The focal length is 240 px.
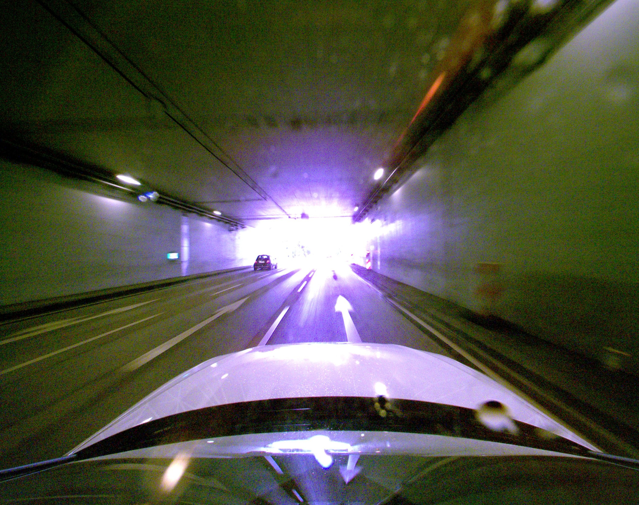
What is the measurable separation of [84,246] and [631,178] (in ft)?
46.3

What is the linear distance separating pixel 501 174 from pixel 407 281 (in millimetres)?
5950

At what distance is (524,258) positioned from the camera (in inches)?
157

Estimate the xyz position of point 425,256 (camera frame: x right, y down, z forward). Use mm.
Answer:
(3370, 164, 7909)

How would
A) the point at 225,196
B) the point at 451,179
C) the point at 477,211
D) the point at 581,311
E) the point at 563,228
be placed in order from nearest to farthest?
1. the point at 581,311
2. the point at 563,228
3. the point at 477,211
4. the point at 451,179
5. the point at 225,196

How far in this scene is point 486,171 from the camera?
4785mm

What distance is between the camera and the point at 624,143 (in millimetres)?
2611

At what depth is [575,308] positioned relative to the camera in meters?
3.16

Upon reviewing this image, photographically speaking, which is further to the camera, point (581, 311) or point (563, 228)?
point (563, 228)

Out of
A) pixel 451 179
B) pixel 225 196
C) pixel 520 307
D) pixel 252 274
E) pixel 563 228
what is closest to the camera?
pixel 563 228

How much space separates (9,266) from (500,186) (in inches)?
503

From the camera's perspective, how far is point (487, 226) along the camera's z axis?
4.82 metres

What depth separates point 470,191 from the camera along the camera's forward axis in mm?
5336

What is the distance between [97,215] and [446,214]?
13.0m

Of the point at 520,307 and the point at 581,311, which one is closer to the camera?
the point at 581,311

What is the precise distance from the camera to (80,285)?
8.93 m

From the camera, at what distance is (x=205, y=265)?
59.9ft

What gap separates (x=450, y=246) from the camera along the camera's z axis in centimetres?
631

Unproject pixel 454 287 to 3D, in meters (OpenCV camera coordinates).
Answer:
(3.35, 0.92, 6.11)

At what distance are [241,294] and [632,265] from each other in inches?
361

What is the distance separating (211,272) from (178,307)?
13.0 m

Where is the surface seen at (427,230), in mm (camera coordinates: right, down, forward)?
(3334, -642, 7677)

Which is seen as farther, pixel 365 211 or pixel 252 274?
pixel 365 211
